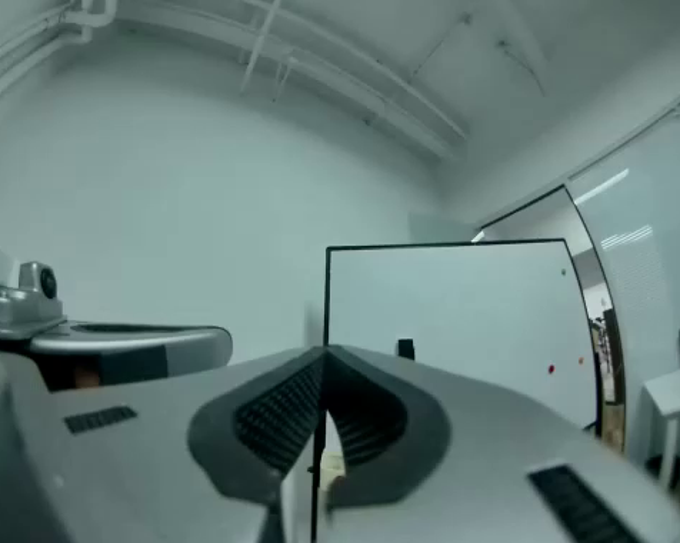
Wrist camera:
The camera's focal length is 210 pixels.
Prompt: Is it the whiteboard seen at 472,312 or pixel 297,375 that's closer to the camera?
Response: pixel 297,375

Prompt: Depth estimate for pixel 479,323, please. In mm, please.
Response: 740

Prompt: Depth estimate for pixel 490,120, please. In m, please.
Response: 1.797

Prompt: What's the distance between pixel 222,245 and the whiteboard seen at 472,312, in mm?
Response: 1083

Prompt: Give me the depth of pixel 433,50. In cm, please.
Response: 126.2

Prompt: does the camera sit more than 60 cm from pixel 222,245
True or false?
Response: true

